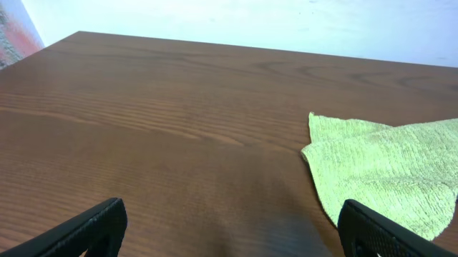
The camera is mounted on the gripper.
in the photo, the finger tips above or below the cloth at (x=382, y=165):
Below.
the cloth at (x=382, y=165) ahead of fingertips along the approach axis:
6.9 inches.
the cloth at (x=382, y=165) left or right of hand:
Right.
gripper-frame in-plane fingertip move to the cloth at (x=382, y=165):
Right: 7.7 inches, down: 4.0 inches.
